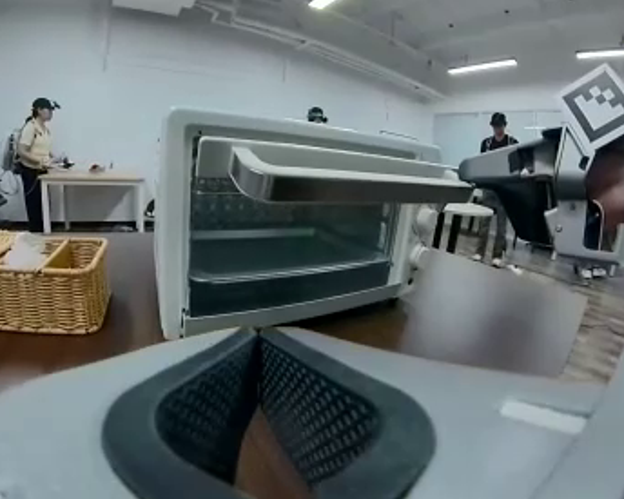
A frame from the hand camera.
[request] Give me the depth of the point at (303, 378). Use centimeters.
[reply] Roughly 9.1 cm
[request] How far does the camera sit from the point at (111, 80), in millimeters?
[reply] Roughly 2346 mm
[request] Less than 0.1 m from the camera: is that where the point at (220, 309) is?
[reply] No
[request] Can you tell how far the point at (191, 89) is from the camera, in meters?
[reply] Roughly 2.960 m
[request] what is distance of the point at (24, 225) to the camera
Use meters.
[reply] Roughly 2.134 m
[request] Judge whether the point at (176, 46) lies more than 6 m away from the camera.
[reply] No
